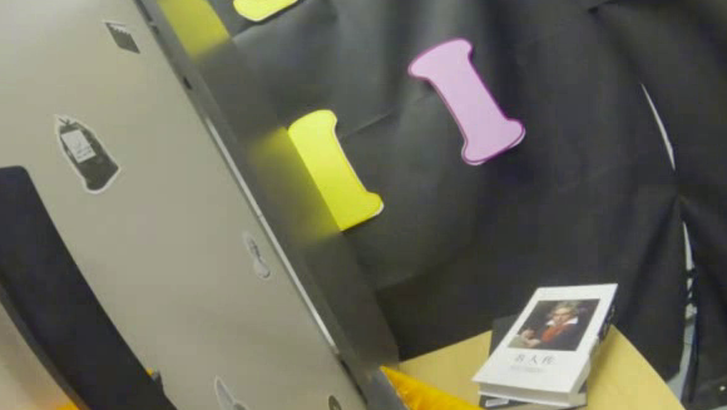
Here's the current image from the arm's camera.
**Order pixel 287,223 and pixel 433,124 by distance to the camera: which is closest? Tell me briefly.**
Pixel 287,223 sits closer.

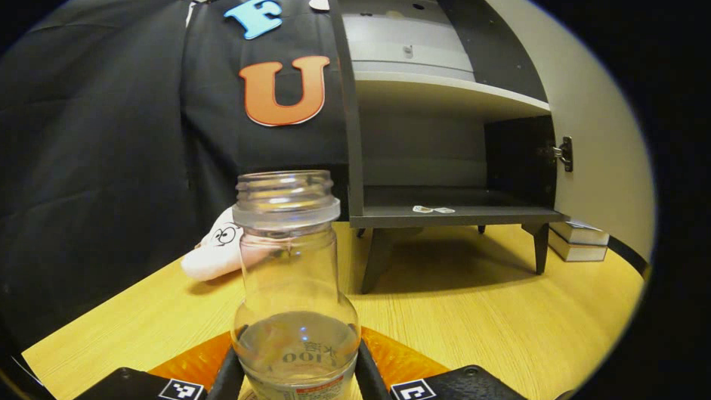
**Order the table located at 466,304 and the bottle located at 294,327 by distance to the camera: which is closest? Tell me briefly.**
The bottle sits closer.

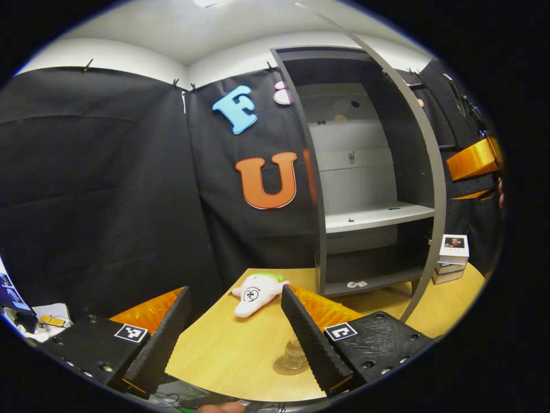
**Order pixel 145,146 and pixel 179,149 by distance to the camera: which is closest? Tell me briefly.**
Pixel 145,146 sits closer.

